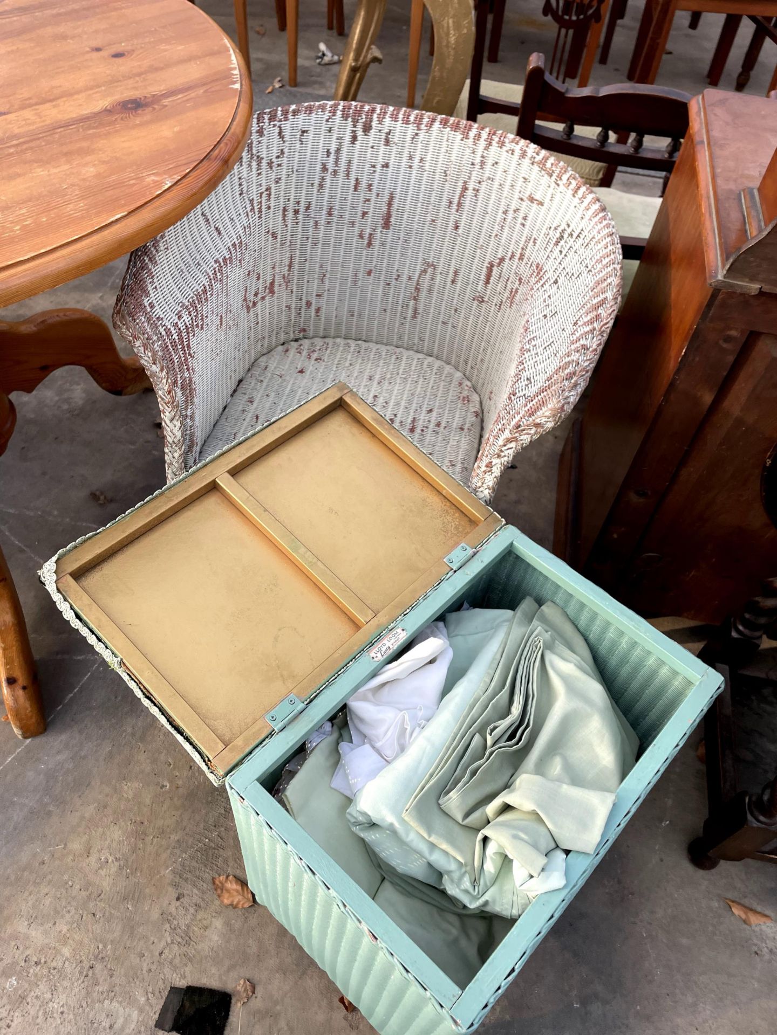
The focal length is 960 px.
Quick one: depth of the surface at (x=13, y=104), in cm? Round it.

122 cm

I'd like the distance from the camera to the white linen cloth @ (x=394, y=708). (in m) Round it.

1.05 m

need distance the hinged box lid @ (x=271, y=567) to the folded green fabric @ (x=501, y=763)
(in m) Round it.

0.33 m

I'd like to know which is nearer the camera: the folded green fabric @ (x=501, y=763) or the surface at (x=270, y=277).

The folded green fabric @ (x=501, y=763)

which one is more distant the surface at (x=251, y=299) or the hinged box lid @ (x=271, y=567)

The surface at (x=251, y=299)

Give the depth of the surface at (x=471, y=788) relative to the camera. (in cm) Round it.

96 cm

